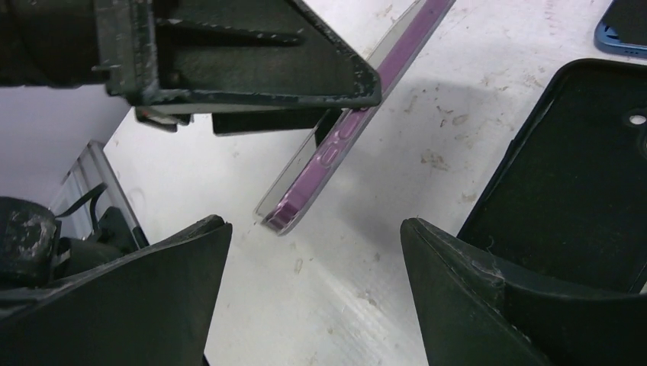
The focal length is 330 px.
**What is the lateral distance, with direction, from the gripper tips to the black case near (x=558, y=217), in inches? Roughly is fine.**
5 in to the right

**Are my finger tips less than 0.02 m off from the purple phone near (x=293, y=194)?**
No

